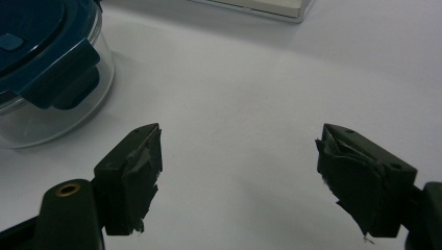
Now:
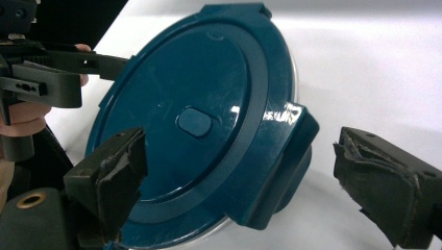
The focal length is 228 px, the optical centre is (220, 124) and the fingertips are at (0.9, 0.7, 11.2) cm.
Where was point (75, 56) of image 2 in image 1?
out of view
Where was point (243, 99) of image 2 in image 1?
[52, 32]
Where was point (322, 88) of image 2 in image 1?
[140, 61]
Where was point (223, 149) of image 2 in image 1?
[24, 58]
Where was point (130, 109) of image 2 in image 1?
out of view
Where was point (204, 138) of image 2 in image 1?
[13, 52]
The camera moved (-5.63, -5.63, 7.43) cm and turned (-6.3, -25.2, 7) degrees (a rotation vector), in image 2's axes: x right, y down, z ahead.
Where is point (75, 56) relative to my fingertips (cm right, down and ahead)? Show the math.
Match in image 1: out of view, so can't triangulate
Estimated depth ≈ 20.5 cm
Right of the camera ≈ -13.2 cm
Down from the camera ≈ -6.2 cm
Offset = (right, down, depth) - fingertips = (-13.2, -6.2, 20.5) - (0.9, 0.7, 11.2) = (-14.1, -6.9, 9.3) cm
Between the fingers? no
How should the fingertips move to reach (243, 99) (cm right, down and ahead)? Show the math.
Match in image 1: (52, 32)
Lens distortion: small
Corrected for the turn = (52, 32) rotated by (6.3, 25.2, -7) degrees = (162, 35)
Disparity in x = 162 - 243 = -81 px
Pixels from centre = 162 - 220 = -58 px
Depth = (focal length * move right - pixels from centre * move ahead) / disparity = (228 * (-5.63) - (-58) * 7.43) / (-81) = (-1283.64 - (-430.94)) / (-81) = -852.7 / (-81) = 10.5 cm
Right of the camera = (x - centre x) * depth / focal length = (243 - 220) * 10.5 / 228 = 1.1 cm
Down from the camera = (y - centre y) * depth / focal length = (99 - 124) * 10.5 / 228 = -1.2 cm
Offset = (right, down, depth) - fingertips = (1.1, -1.2, 10.5) - (0.9, 0.7, 11.2) = (0.2, -1.9, -0.7) cm
Between the fingers? no
